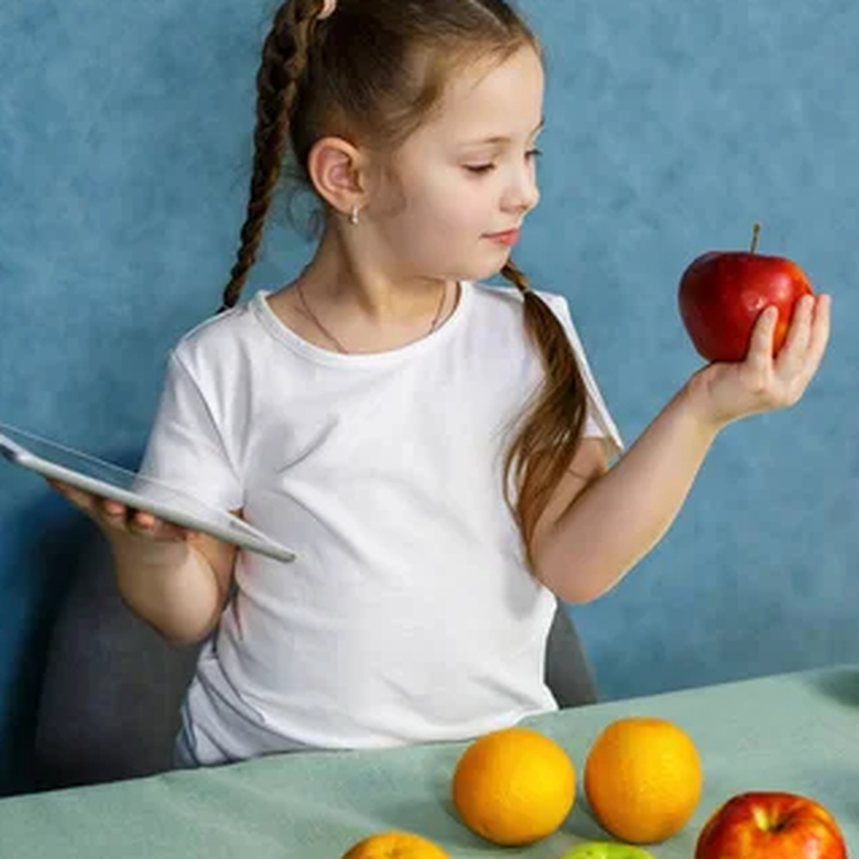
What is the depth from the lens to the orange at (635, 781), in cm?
106.0
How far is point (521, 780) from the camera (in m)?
1.055
